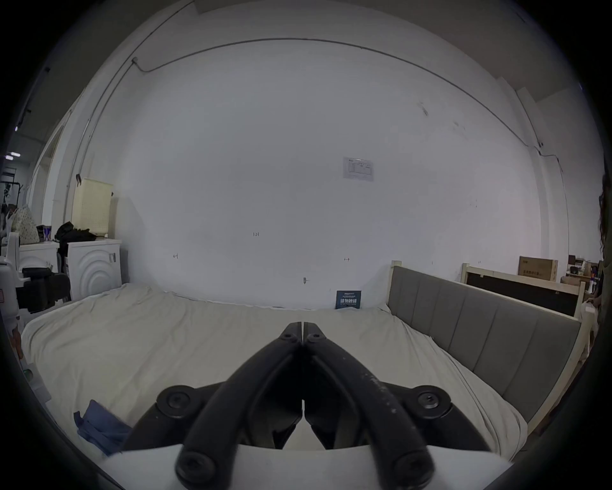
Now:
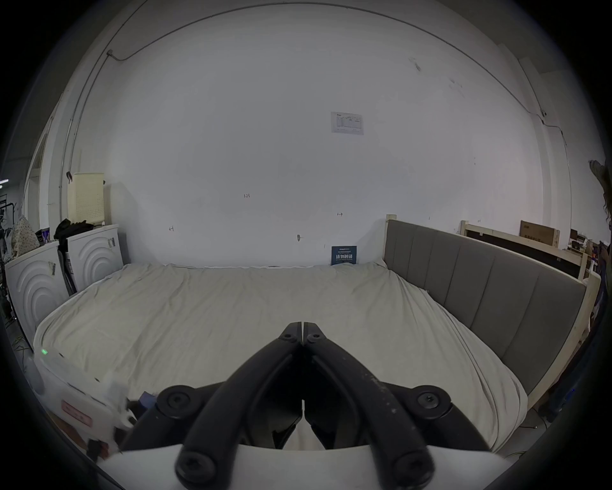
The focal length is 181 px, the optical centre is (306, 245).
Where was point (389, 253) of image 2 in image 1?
[393, 299]
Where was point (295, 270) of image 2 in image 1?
[300, 313]
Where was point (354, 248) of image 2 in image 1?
[358, 293]
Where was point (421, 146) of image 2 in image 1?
[426, 192]
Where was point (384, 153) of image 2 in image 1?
[392, 200]
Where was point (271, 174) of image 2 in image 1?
[282, 214]
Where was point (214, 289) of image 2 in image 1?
[218, 326]
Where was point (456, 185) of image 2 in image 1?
[458, 229]
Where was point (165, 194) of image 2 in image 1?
[173, 220]
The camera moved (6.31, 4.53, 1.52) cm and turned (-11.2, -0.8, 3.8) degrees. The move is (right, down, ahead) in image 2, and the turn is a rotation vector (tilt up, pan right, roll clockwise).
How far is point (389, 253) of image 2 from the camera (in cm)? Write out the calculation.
Same point in image 1: (393, 299)
Lens distortion: too large to triangulate
Depth ≈ 104.8 cm
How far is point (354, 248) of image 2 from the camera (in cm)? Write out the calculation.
Same point in image 1: (358, 293)
Lens distortion: small
Without the rotation = (358, 293) rotated by (11.2, 0.8, -3.8) degrees = (361, 253)
Parallax in x = 361 - 354 = 7 px, too small to triangulate
Depth ≈ 122.7 cm
